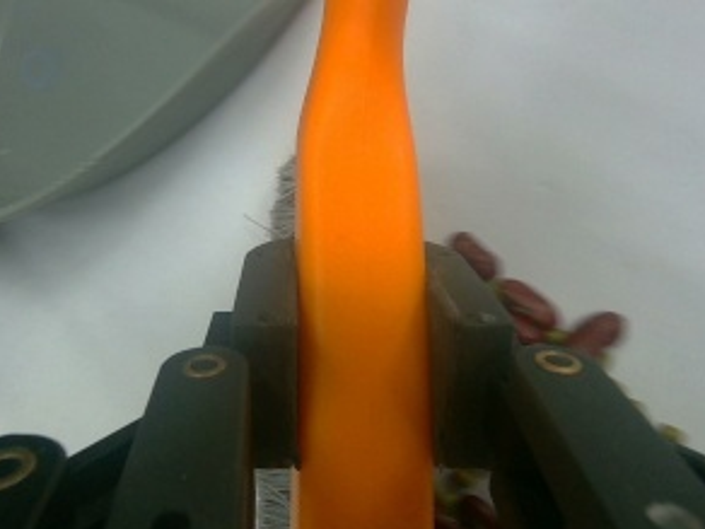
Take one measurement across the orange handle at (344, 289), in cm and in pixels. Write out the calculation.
Actual size ≈ 2.0 cm
Endpoints: (300, 289), (423, 289)
Size in pixels = 423 − 300 = 123 px
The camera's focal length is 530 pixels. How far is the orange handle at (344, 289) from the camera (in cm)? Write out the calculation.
Distance from the camera = focal length × actual size / size in pixels = 530 × 2.0 / 123 = 8.6 cm
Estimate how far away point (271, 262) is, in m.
0.094
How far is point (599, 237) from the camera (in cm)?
13.0
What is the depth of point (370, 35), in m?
0.078
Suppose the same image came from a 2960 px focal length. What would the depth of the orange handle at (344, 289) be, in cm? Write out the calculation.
Distance from the camera = focal length × actual size / size in pixels = 2960 × 2.0 / 123 = 48.1 cm
